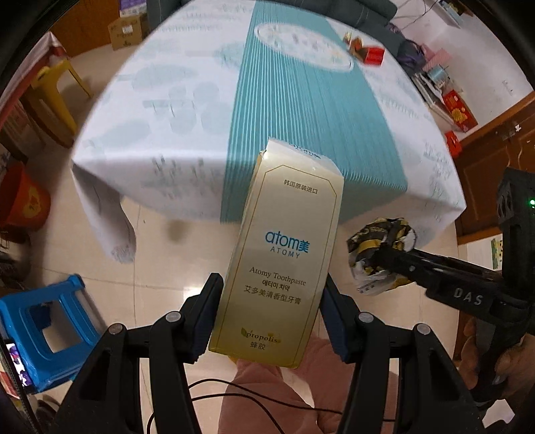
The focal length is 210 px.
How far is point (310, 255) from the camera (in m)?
0.103
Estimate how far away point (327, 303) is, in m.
0.096
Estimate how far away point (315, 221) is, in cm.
10.6
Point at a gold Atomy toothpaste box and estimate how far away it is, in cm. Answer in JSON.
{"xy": [284, 254], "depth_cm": 10.1}
